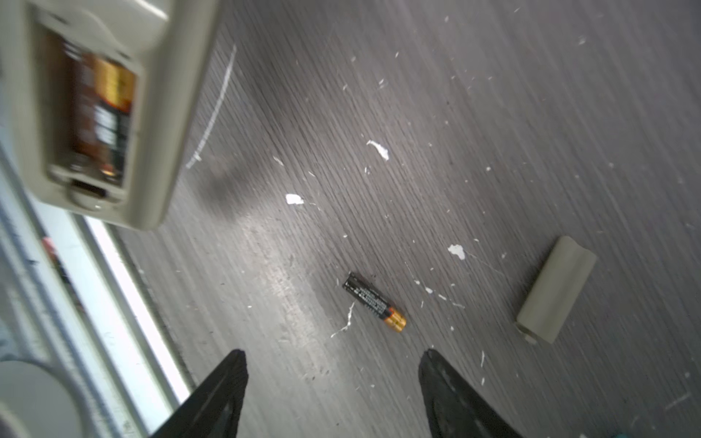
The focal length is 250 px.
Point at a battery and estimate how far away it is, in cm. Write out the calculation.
Position in the image: (356, 286)
Endpoints: (347, 279), (404, 326)
Apparent size = sqrt((404 - 347)**2 + (326 - 279)**2) = 74 px
True size ~ 4.3 cm
Distance from the camera = focal length * true size / apparent size = 250 * 4.3 / 74 = 14.5 cm
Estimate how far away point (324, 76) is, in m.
0.152
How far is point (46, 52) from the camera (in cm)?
7.0
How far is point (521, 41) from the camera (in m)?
0.143
